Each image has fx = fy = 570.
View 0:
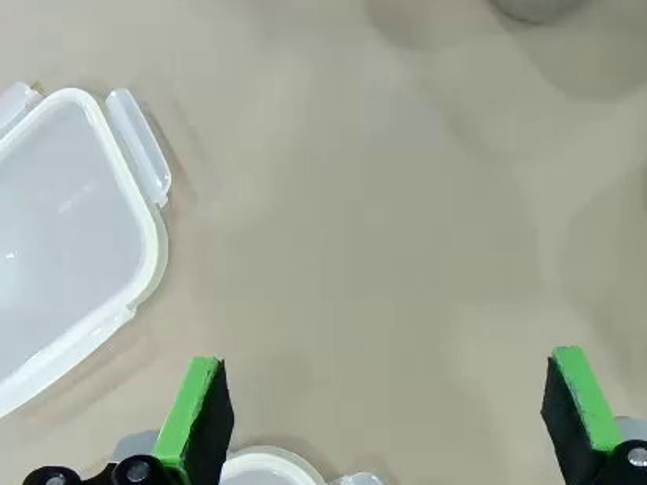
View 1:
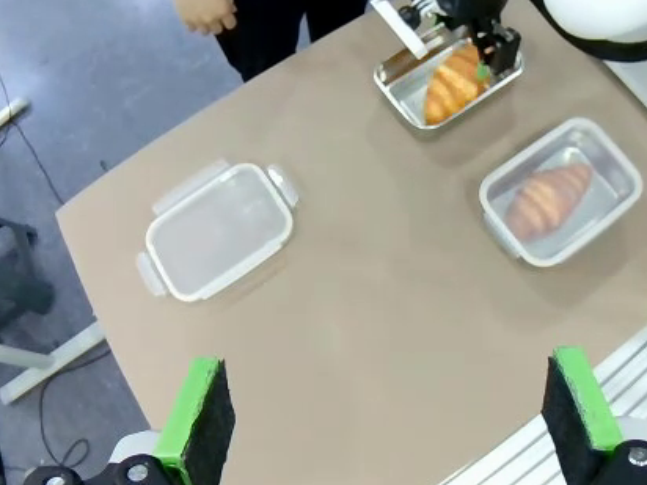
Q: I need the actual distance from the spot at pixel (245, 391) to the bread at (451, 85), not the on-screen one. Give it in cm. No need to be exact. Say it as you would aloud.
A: forty-six centimetres
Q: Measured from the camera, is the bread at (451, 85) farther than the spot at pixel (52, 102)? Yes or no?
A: no
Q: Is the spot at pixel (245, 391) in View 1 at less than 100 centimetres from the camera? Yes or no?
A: yes
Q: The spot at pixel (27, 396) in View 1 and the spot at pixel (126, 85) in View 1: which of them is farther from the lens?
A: the spot at pixel (126, 85) in View 1
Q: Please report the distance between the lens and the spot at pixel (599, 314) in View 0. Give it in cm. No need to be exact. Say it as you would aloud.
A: twenty-three centimetres
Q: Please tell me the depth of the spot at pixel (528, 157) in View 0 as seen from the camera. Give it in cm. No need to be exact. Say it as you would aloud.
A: twenty-four centimetres
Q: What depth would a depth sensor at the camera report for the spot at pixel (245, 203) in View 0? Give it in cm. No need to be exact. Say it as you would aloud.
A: twenty-seven centimetres
